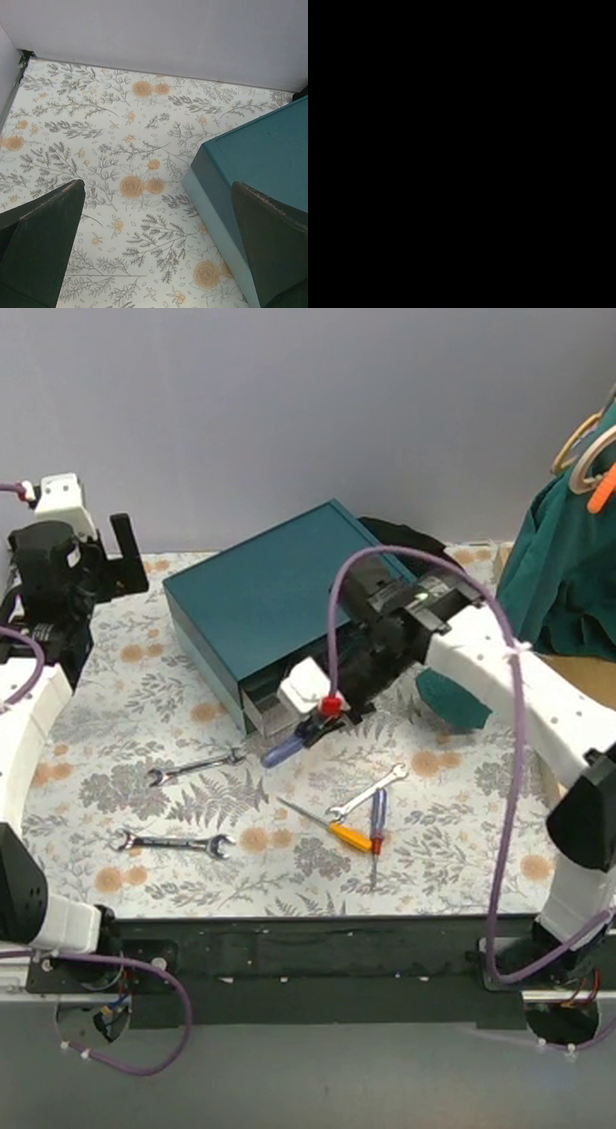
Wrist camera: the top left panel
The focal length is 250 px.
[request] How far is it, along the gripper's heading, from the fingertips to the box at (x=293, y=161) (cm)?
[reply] ~10.0 cm.
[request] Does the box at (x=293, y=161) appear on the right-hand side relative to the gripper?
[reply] Yes.
